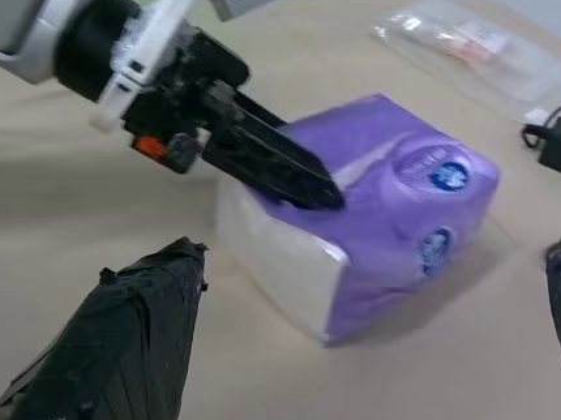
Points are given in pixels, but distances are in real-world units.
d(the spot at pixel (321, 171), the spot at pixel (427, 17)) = 0.416 m
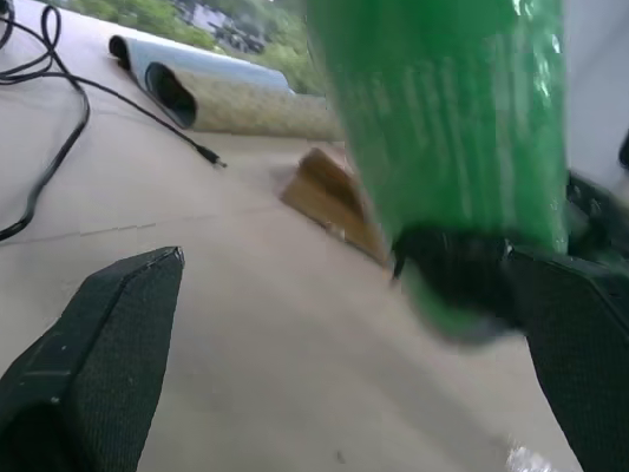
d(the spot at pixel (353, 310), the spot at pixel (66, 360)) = 0.283 m
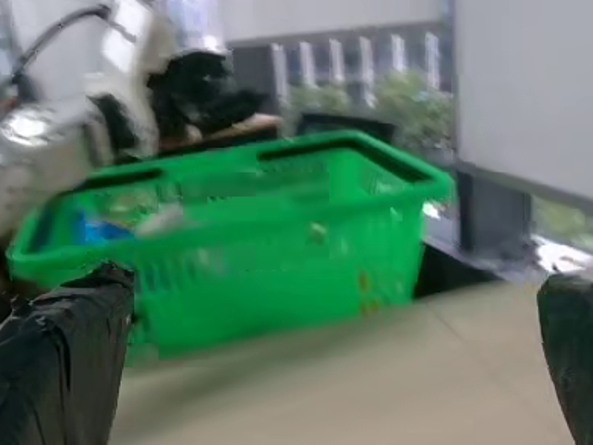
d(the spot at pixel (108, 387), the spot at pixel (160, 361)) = 0.388 m
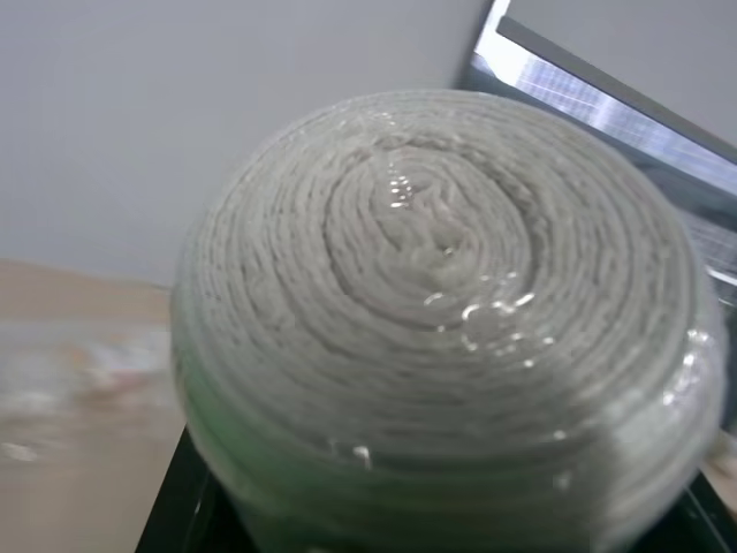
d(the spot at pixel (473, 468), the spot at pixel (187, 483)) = 0.041 m
